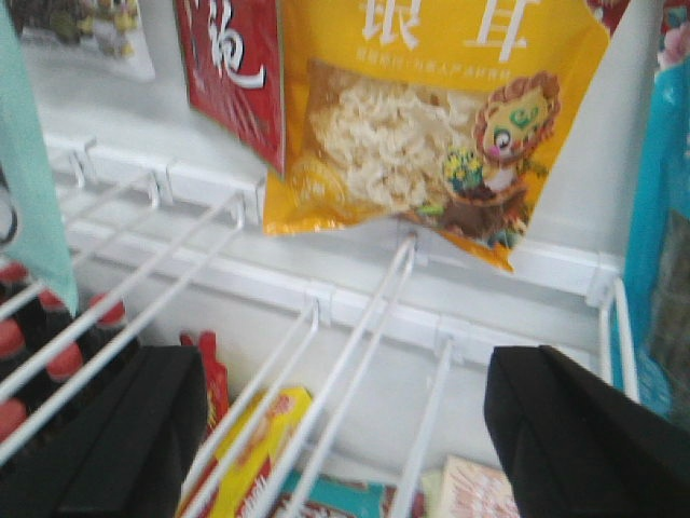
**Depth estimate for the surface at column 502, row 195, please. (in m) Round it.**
Roughly 0.34 metres.

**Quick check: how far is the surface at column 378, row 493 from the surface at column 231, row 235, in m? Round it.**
Roughly 0.32 metres.

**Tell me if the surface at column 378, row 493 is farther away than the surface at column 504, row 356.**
Yep.

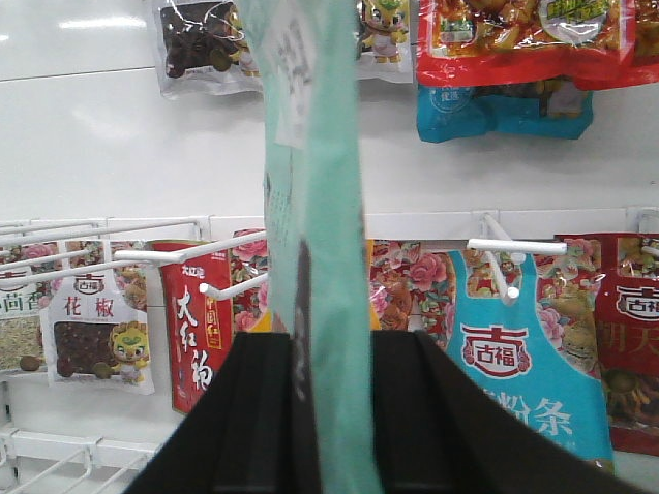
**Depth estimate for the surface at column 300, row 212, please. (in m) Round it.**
Roughly 0.10 metres.

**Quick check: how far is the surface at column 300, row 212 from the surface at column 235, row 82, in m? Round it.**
Roughly 0.49 metres.

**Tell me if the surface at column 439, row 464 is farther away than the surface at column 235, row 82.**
Nope.

